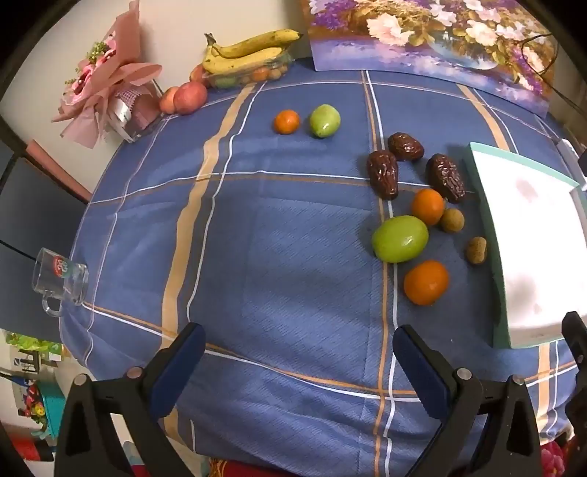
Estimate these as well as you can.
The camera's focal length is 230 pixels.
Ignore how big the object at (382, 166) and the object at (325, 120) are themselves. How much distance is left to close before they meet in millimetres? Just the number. 63
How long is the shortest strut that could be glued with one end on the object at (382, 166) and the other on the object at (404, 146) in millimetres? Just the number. 13
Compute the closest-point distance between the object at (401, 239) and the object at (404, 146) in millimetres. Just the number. 84
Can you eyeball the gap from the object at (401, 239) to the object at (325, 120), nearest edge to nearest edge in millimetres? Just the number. 138
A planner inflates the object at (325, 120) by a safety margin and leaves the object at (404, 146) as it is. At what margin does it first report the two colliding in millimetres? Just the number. 64
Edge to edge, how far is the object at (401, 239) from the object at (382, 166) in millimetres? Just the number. 36
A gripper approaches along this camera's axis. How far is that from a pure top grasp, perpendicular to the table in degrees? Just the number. 27
